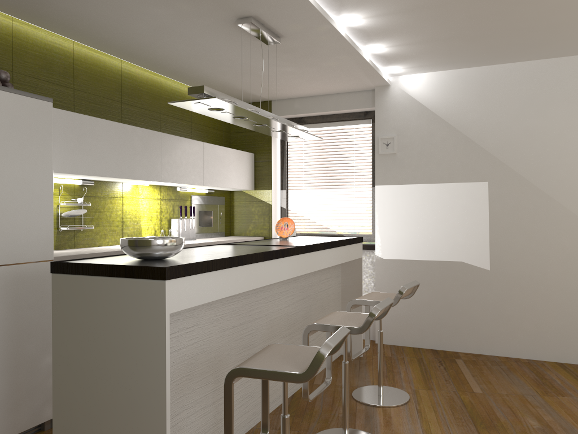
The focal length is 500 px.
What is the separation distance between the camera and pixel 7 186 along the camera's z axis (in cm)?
288

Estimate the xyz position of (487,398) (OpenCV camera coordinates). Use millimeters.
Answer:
(1452, 1324, 3662)

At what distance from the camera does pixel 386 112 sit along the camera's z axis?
516 cm

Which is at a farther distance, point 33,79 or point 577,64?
point 577,64

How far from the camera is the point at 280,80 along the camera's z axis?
4.94 meters

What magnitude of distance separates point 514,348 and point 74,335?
3.97 m

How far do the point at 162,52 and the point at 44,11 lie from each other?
0.99 meters

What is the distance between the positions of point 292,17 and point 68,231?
230cm

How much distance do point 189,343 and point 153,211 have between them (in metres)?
2.43

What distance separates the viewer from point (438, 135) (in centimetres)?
495

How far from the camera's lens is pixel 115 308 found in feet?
7.12

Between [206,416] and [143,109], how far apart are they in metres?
2.97

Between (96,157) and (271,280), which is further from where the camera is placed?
(96,157)

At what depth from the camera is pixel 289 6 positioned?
3.18 meters

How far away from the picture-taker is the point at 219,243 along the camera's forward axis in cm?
497

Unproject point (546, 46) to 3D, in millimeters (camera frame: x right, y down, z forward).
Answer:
(2172, -1434, 4219)

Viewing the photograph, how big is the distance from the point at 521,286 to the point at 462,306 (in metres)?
0.57

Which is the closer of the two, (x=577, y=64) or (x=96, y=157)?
(x=96, y=157)

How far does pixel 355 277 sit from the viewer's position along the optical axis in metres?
4.75

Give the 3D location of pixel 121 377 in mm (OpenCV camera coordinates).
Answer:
(-724, 690, 2159)

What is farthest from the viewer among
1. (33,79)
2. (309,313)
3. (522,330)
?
(522,330)

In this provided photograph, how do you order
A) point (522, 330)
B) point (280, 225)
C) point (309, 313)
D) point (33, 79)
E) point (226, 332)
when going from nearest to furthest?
point (226, 332)
point (33, 79)
point (309, 313)
point (280, 225)
point (522, 330)

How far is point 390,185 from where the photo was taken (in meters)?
5.14
